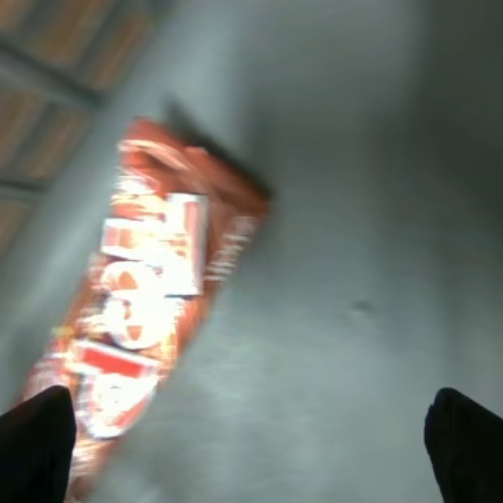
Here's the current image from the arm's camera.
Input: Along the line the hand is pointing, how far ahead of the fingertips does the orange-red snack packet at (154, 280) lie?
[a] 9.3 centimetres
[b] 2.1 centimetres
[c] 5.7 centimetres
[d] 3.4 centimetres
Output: c
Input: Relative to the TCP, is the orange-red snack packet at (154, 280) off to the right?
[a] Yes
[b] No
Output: b
